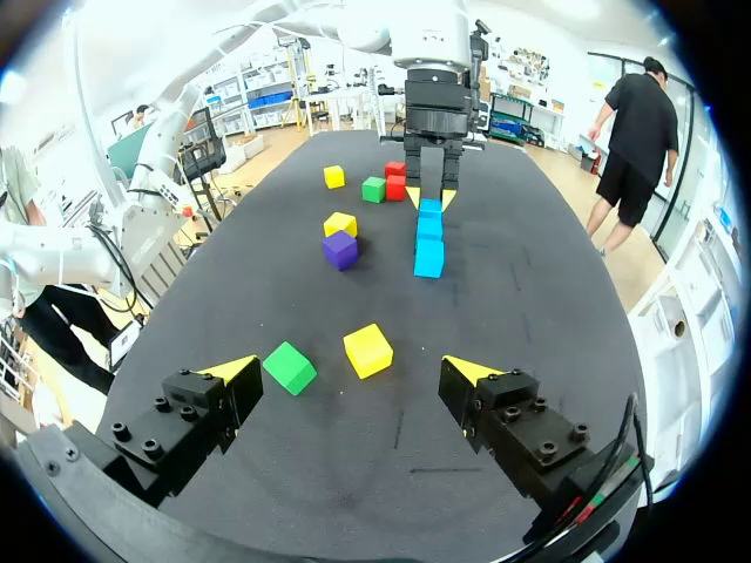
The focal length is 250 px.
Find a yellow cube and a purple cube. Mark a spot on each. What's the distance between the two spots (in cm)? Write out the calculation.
Yellow cube: at (369, 351), depth ≈ 18.6 cm
Purple cube: at (340, 246), depth ≈ 27.3 cm
Offset in the image plane ≈ 9.4 cm
Depth offset = 27.3 - 18.6 = 8.7 cm
Straight-line distance = sqrt(offset in the image plane^2 + depth offset^2) = sqrt(9.4^2 + 8.7^2) = 12.8 cm
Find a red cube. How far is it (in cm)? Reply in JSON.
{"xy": [394, 182], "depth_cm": 37.5}
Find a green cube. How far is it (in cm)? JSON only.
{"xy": [288, 366], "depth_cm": 18.1}
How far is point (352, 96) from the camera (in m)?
1.84
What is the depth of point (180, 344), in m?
0.23
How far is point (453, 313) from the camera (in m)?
0.24
